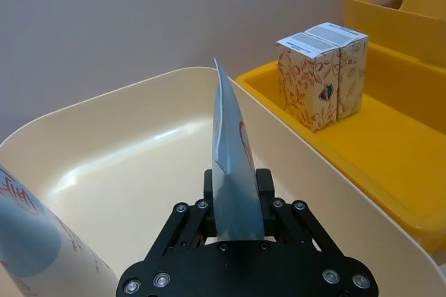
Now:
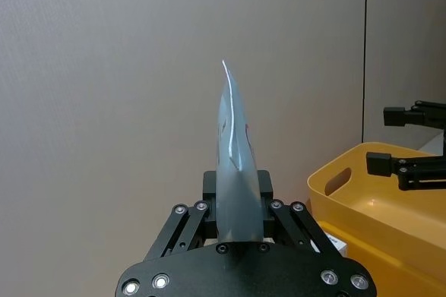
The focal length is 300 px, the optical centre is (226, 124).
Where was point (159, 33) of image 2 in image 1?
out of view
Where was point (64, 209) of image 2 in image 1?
out of view
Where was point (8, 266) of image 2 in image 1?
[22, 4]
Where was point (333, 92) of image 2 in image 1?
out of view
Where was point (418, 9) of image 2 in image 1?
out of view
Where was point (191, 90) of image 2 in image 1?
out of view
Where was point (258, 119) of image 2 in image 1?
out of view
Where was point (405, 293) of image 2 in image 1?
[428, 98]
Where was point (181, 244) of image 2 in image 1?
on the gripper
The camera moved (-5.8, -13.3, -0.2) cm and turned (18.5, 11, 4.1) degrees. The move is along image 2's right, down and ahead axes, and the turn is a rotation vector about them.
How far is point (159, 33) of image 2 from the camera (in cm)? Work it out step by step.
Same point in image 1: out of view, so can't triangulate
Estimated depth ≈ 29.3 cm
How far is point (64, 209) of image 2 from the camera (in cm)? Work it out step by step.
Same point in image 1: out of view, so can't triangulate
Estimated depth ≈ 27.3 cm
